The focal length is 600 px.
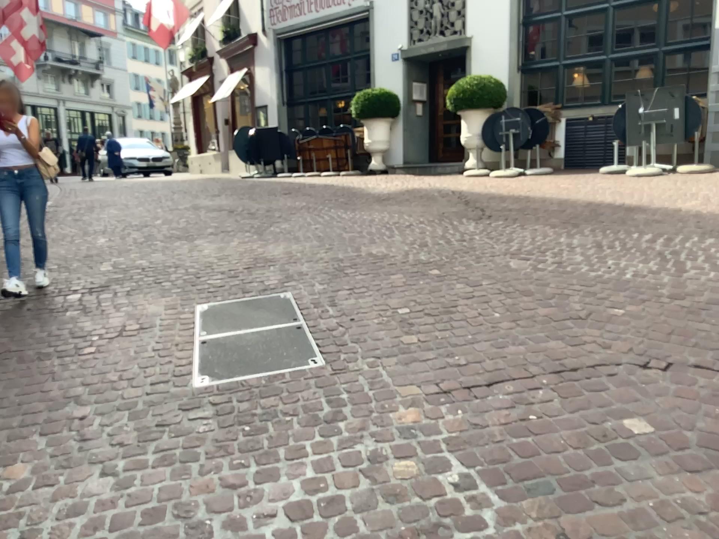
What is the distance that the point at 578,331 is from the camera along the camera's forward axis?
3232mm

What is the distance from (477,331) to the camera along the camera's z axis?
333 cm

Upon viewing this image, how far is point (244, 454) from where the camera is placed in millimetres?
2291

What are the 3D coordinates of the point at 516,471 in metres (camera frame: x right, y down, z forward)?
(0.57, 0.71, 2.09)

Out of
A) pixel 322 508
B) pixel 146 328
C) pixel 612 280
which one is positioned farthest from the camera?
pixel 612 280

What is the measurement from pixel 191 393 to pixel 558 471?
167 cm

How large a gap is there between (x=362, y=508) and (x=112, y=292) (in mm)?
3188

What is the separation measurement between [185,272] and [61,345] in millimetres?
1513

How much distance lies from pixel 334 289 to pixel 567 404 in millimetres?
2117

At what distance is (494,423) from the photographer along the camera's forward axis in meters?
2.39

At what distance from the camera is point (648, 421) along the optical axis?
234 centimetres

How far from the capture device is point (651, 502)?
6.24 feet

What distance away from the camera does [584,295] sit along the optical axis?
3779mm

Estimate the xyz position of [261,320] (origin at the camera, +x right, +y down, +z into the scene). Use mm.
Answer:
(-580, 316, 3744)

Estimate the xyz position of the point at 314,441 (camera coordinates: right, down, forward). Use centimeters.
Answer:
(-15, 68, 236)

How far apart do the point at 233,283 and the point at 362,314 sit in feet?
4.26

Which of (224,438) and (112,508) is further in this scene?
(224,438)

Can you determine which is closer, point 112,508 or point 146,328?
point 112,508

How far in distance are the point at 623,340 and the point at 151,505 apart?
2382mm

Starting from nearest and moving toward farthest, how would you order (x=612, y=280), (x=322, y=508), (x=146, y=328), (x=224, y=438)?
(x=322, y=508), (x=224, y=438), (x=146, y=328), (x=612, y=280)

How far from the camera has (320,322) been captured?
11.9ft

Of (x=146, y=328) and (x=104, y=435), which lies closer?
(x=104, y=435)

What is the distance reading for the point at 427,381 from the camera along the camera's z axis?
9.12 ft
